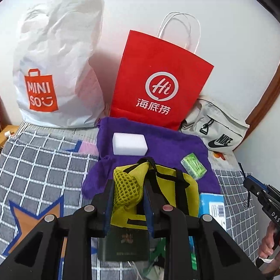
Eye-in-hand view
Of the purple towel at column 164, row 140 and the surface at column 123, row 258, the camera is farther from the purple towel at column 164, row 140.
The depth of the surface at column 111, row 132 is 13.4 inches.
Of the surface at column 211, row 87 and the surface at column 122, row 123, the one farther from the camera is the surface at column 211, row 87.
Between the surface at column 102, row 60 and the surface at column 144, row 52, the one more in the foreground is the surface at column 144, row 52.
